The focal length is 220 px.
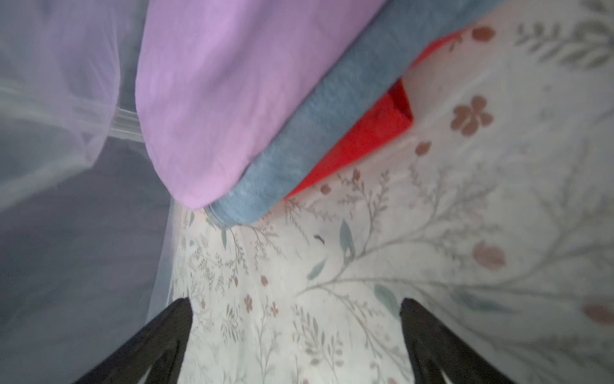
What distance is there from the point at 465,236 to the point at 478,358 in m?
0.052

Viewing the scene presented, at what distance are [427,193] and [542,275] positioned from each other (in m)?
0.049

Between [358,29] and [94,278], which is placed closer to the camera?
[358,29]

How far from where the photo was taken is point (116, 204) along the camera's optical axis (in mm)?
446

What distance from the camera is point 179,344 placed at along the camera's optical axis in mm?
87

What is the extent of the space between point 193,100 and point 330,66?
0.291 ft

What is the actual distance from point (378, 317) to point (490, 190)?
0.085 meters

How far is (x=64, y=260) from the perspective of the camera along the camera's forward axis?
1.243 feet

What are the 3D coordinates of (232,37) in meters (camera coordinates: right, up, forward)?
(-0.030, 0.065, 0.099)

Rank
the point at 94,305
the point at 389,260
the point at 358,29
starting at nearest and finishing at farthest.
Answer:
the point at 358,29 → the point at 389,260 → the point at 94,305

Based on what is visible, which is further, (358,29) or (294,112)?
(294,112)

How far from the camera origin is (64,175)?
0.405 m

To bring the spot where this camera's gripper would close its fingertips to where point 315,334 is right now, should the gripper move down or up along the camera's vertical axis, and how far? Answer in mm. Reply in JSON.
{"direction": "down", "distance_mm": 50}

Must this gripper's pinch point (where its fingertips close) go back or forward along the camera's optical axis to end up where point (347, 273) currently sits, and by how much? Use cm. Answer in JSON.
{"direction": "forward", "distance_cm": 4.9}

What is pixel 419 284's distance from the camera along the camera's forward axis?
0.112 meters

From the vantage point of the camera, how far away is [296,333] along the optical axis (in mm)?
172

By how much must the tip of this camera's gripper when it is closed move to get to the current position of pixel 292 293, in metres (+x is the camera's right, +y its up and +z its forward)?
(-0.006, -0.031, 0.086)

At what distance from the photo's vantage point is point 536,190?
8.5cm

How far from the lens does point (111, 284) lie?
0.412 meters

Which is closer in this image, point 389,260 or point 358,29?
point 358,29

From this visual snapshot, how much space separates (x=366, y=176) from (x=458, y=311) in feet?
0.259

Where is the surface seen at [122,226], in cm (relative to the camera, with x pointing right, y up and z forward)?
(-36.3, -7.2, 44.4)

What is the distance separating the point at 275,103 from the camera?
0.098 metres

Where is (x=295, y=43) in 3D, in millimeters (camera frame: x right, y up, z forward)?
(-1, 53, 84)

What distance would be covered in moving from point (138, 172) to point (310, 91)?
537 millimetres

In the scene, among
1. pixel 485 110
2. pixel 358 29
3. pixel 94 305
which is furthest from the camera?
pixel 94 305

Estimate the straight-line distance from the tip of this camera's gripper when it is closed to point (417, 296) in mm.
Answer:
64
